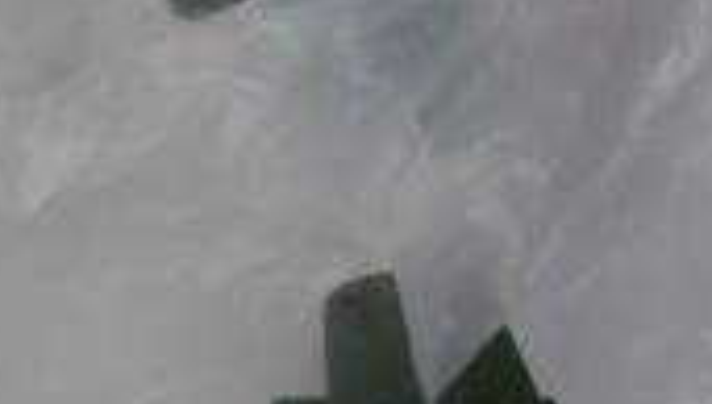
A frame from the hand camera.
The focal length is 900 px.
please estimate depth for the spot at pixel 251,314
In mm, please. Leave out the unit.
147
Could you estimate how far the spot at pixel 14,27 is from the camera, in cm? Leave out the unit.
18.7
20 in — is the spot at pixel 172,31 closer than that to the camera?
Yes.
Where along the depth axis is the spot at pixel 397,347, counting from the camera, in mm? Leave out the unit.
91
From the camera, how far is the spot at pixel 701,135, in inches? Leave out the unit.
6.4
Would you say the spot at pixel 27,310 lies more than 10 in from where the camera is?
No.
